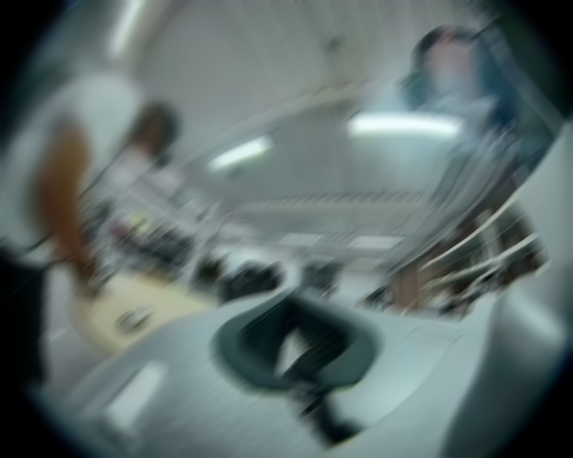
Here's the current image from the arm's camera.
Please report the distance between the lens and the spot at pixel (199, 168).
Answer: Its depth is about 2.61 meters.
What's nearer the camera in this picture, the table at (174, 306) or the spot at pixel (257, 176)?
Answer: It's the table at (174, 306).
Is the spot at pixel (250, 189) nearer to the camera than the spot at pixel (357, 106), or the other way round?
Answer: The spot at pixel (357, 106), I think.
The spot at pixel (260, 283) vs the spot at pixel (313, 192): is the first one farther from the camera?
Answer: no
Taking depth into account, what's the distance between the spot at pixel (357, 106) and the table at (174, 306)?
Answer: Looks like 2.32 meters.
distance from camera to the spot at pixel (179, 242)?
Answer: The depth is 2.28 meters.
